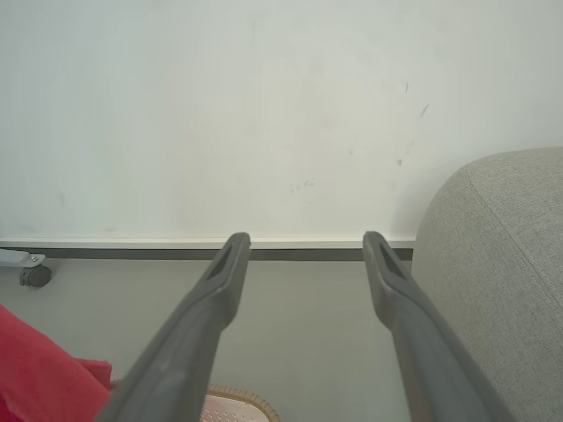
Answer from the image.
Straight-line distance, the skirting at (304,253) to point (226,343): twenty-five centimetres.
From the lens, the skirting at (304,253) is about sixty-six centimetres away.
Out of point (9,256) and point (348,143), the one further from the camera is point (9,256).
